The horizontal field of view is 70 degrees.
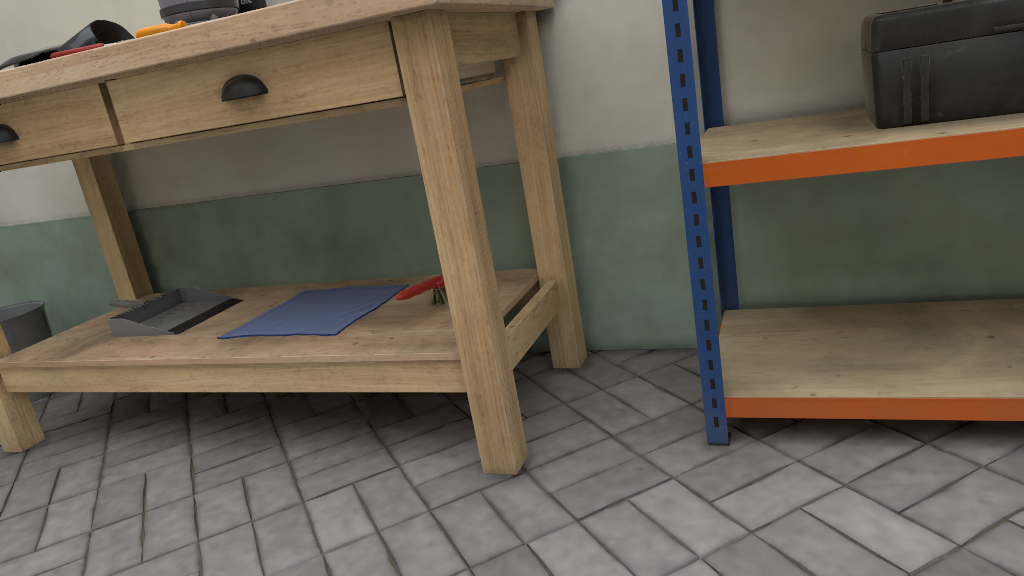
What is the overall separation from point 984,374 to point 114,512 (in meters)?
1.66

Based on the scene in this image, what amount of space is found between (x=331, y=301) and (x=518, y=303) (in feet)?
1.51

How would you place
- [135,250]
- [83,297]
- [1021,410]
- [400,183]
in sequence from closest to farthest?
[1021,410] < [400,183] < [135,250] < [83,297]

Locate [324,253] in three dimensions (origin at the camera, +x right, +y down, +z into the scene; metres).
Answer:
(-0.526, -0.097, 2.063)

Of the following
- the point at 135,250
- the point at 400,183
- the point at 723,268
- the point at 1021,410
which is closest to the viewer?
the point at 1021,410

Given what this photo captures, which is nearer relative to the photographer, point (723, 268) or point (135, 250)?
point (723, 268)

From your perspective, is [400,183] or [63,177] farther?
[63,177]

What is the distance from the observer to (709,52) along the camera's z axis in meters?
1.55

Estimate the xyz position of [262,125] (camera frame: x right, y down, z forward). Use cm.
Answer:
(-45.4, -29.6, 133.9)

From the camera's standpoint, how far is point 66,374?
1.75m

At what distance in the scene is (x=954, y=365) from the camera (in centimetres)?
128.8

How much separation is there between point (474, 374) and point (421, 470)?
26.3cm

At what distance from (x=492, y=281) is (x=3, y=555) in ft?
3.56

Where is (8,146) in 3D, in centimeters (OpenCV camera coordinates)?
(-106.2, -29.9, 155.1)

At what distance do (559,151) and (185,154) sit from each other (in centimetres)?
112.0

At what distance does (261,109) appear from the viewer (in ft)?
4.30

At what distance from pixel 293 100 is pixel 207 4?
0.50m

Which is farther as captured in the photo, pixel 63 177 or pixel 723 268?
pixel 63 177

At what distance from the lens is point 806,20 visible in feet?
4.87

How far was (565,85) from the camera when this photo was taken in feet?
5.54

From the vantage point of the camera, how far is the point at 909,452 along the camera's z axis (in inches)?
48.95

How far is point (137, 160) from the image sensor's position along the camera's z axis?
2.19 meters

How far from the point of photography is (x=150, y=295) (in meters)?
2.24
